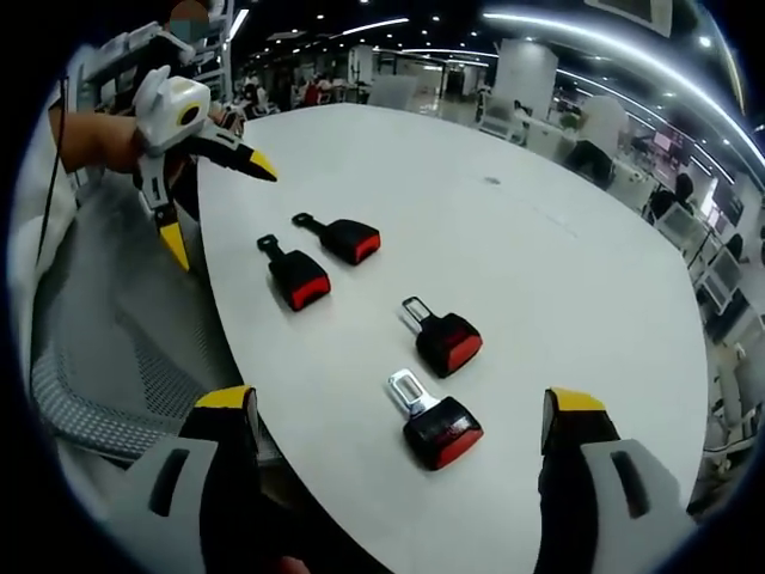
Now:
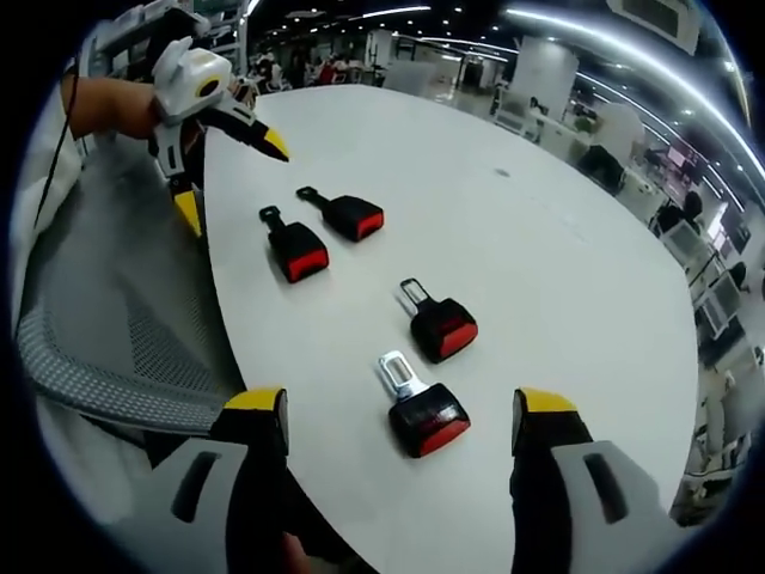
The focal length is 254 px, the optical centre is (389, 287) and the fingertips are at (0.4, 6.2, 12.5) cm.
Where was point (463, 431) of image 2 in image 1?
[476, 440]
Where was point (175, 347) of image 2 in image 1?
[183, 378]
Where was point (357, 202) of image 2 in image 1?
[353, 225]
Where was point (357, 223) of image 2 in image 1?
[355, 246]
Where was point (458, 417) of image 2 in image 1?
[471, 427]
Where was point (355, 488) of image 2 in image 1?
[377, 505]
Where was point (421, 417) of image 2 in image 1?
[435, 431]
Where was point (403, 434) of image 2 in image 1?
[419, 449]
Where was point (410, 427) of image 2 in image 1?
[426, 441]
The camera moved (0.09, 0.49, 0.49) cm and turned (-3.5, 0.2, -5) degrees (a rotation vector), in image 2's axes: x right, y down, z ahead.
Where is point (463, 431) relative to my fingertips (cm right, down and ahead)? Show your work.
In image 1: (476, 440)
Lens distortion: too large to triangulate
Depth by eye ~ 17.1 cm
Right of the camera ~ 5.8 cm
Down from the camera ~ 11.3 cm
Offset = (right, down, depth) - fingertips = (5.8, 11.3, 17.1) - (0.4, 6.2, 12.5) = (5.4, 5.1, 4.6) cm
Between the fingers? no
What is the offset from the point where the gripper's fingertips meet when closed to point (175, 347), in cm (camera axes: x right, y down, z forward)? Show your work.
In image 1: (183, 378)
Lens distortion: too large to triangulate
Depth by eye ~ 15.8 cm
Right of the camera ~ -18.7 cm
Down from the camera ~ 5.2 cm
Offset = (right, down, depth) - fingertips = (-18.7, 5.2, 15.8) - (0.4, 6.2, 12.5) = (-19.1, -1.0, 3.3) cm
Between the fingers? no
